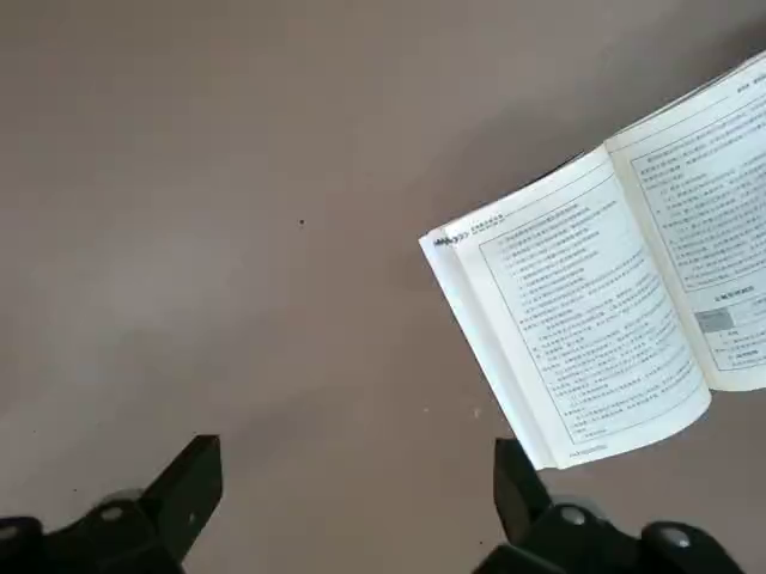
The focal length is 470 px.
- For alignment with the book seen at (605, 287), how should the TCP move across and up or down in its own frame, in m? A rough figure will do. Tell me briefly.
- Move the gripper 0.17m to the right and 0.03m up.
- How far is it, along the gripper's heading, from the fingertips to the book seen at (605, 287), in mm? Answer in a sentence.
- The approach depth from the fingertips to the book seen at (605, 287) is about 206mm.
